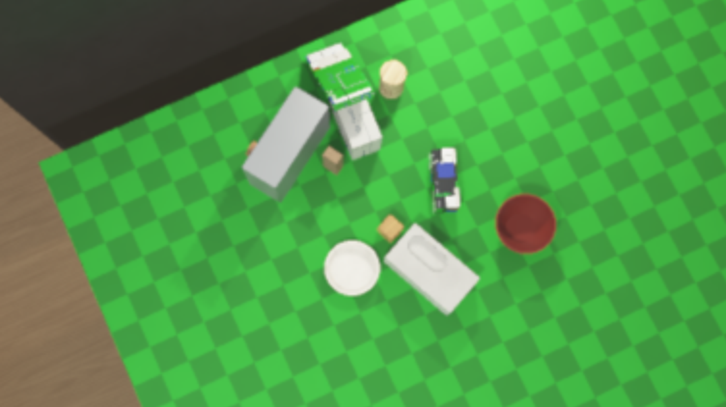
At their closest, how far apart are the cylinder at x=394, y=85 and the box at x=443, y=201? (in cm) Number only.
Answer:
10
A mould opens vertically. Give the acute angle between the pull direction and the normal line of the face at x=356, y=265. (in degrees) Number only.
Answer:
0
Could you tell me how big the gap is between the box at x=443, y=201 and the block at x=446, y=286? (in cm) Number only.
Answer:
4
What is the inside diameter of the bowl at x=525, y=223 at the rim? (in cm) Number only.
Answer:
8
